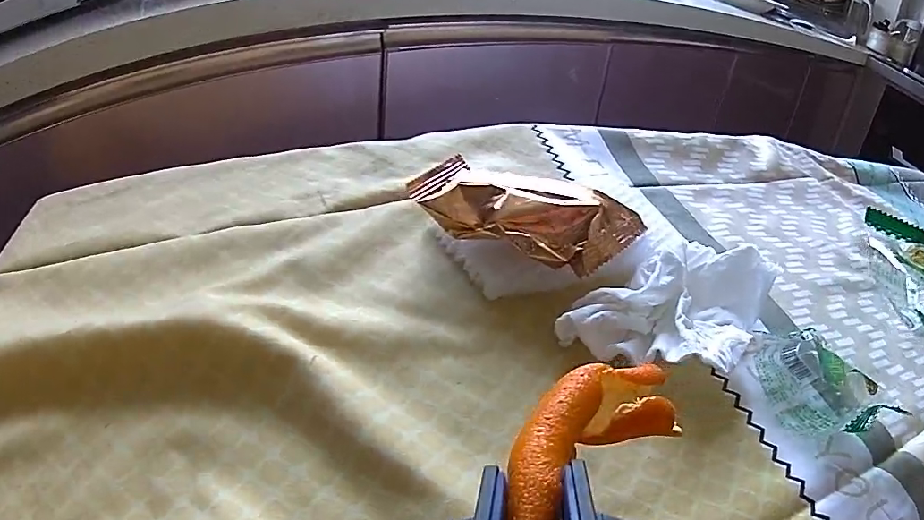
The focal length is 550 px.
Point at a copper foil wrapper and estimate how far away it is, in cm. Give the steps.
Pixel: (524, 218)
Edge pixels: (413, 179), (629, 245)
Size in the image = sqrt((629 - 413)^2 + (245 - 179)^2) = 226 px
Actual size ≈ 10.2 cm
Depth = focal length * actual size / size in the image = 550 * 10.2 / 226 = 24.8 cm
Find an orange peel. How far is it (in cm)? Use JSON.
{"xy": [555, 455], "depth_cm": 12.6}
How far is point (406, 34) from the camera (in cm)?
51.2
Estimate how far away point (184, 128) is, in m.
0.42
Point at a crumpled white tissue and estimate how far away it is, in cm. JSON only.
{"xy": [667, 303], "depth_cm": 23.2}
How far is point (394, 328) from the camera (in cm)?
22.0
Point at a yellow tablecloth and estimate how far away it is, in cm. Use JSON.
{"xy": [166, 388], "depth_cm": 17.4}
